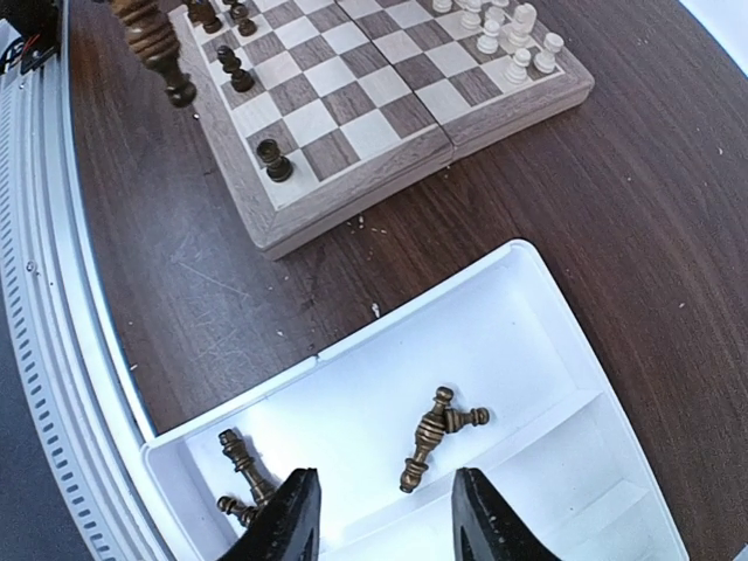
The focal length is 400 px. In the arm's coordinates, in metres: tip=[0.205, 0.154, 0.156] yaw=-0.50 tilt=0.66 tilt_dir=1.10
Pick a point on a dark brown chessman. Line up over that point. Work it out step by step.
Dark brown chessman: at (149, 32)
Going straight down, the gripper lands at: (390, 423)
Offset right in the image ≈ -0.071 m
Offset up in the image ≈ 0.128 m
Image right, in the arm's axes = (cos(yaw), sin(yaw)) = (cos(-0.50), sin(-0.50)) = (0.878, -0.479)
Image up, in the arm's axes = (-sin(yaw), cos(yaw)) = (0.479, 0.878)
Move = offset right × image right + offset up × image up = -0.071 × (0.878, -0.479) + 0.128 × (0.479, 0.878) = (-0.001, 0.146) m
Target = tip + move = (0.205, 0.154) + (-0.001, 0.146) = (0.204, 0.300) m
Distance to move = √((-0.001)² + 0.146²) = 0.146 m
Lined up already (within 0.02 m)? 0.146 ≥ 0.02, so no
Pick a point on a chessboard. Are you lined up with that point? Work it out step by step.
Chessboard: at (375, 92)
Going straight down, the gripper lands at: (390, 423)
Offset right in the image ≈ -0.006 m
Offset up in the image ≈ 0.218 m
Image right, in the arm's axes = (cos(yaw), sin(yaw)) = (cos(-0.50), sin(-0.50)) = (0.878, -0.479)
Image up, in the arm's axes = (-sin(yaw), cos(yaw)) = (0.479, 0.878)
Move = offset right × image right + offset up × image up = -0.006 × (0.878, -0.479) + 0.218 × (0.479, 0.878) = (0.099, 0.194) m
Target = tip + move = (0.205, 0.154) + (0.099, 0.194) = (0.304, 0.348) m
Distance to move = √(0.099² + 0.194²) = 0.218 m
Lined up (within 0.02 m)? 0.218 ≥ 0.02, so no
